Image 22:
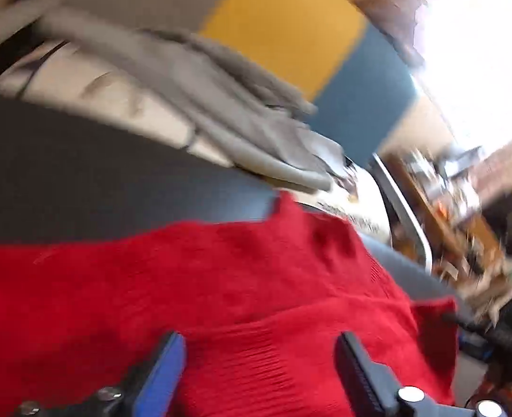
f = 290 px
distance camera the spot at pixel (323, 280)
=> ~10.3 inches
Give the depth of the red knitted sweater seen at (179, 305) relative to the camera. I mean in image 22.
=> ~6.4 inches
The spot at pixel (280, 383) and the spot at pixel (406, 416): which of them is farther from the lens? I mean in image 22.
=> the spot at pixel (280, 383)
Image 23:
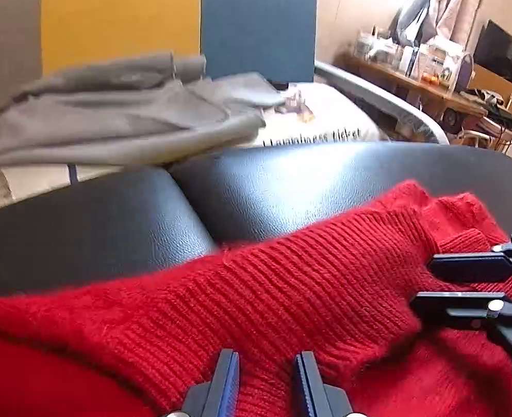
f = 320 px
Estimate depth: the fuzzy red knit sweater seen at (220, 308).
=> ~4.8 inches
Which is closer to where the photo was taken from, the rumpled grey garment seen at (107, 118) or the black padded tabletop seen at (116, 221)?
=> the black padded tabletop
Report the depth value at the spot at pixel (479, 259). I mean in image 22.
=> ~65.1 inches
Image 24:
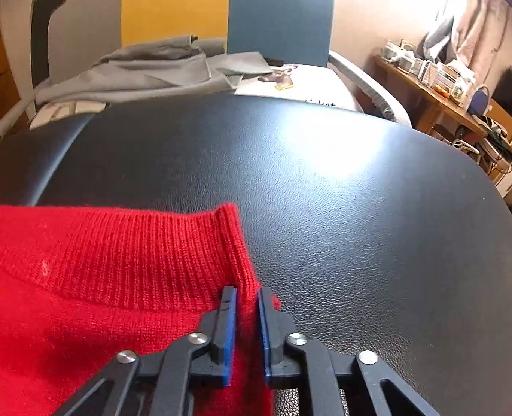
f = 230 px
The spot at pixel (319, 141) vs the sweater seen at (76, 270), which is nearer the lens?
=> the sweater seen at (76, 270)
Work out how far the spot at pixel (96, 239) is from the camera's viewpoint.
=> ~5.1 inches
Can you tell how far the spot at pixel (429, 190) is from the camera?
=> ~10.5 inches
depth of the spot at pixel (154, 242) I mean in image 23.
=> ~8.3 inches
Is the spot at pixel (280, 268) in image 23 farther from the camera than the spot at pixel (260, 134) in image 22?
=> no
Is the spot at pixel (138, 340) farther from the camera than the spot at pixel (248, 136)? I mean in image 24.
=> no
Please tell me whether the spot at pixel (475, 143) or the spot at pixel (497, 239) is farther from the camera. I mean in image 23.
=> the spot at pixel (475, 143)
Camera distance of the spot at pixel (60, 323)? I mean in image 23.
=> ~4.1 inches
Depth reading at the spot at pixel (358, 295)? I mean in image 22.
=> ~11.0 inches
